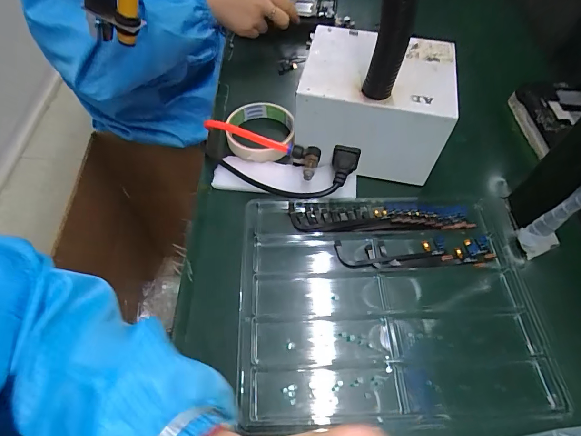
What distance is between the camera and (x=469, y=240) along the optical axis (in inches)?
14.45

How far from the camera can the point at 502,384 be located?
29.7 cm

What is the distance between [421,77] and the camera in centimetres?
34.2

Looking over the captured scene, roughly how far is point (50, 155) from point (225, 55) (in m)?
1.28

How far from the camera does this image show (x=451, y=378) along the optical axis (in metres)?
0.30

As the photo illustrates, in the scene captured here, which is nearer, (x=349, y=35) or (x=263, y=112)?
(x=349, y=35)

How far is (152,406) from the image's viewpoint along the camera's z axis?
7.93 inches

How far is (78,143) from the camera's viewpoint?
149.0cm

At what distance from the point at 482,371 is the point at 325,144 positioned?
25.6 cm

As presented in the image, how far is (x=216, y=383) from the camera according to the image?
8.92 inches

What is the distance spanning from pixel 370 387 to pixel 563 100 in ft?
1.38

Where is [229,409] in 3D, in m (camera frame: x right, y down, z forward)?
(-0.039, 0.123, 0.230)

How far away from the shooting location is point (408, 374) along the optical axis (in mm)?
304

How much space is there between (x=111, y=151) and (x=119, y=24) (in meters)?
0.47

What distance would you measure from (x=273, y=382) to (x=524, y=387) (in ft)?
0.68

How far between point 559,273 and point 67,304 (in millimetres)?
433

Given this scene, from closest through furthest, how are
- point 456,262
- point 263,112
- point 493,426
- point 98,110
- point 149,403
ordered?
point 149,403
point 493,426
point 456,262
point 263,112
point 98,110

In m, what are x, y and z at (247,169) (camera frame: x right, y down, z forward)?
(-0.051, -0.057, 0.421)

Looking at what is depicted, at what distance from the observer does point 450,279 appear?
0.35 metres

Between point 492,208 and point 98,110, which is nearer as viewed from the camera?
point 492,208

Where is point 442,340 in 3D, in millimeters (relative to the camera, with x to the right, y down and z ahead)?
(134, 108, 317)

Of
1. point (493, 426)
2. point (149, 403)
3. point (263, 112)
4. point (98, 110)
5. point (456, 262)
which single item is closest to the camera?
point (149, 403)

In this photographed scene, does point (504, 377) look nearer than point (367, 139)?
Yes
